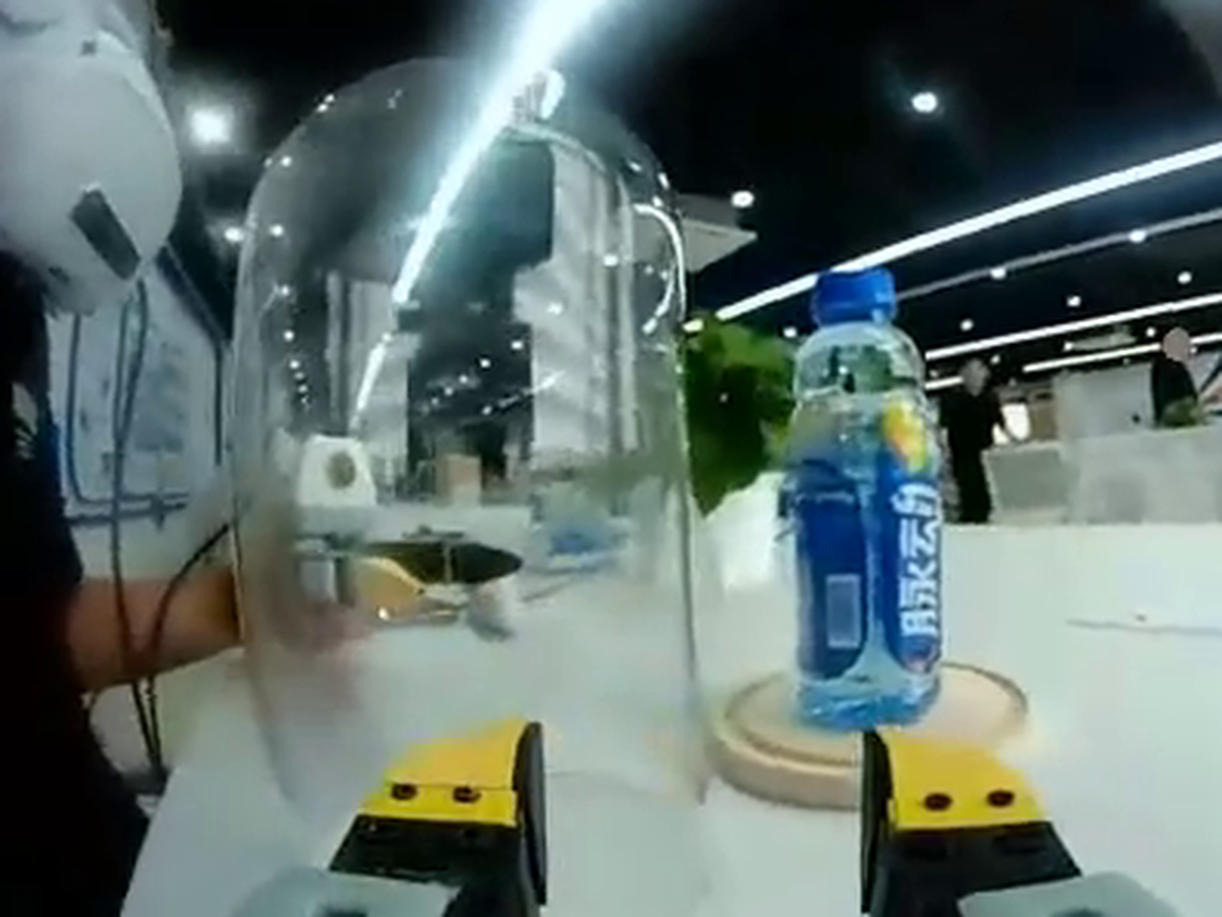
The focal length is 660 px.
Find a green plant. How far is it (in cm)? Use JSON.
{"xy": [735, 368], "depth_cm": 68.2}
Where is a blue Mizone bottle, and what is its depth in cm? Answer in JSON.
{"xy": [859, 430], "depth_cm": 27.1}
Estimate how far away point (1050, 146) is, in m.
3.152
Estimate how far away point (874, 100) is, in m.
2.977
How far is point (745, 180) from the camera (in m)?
3.774
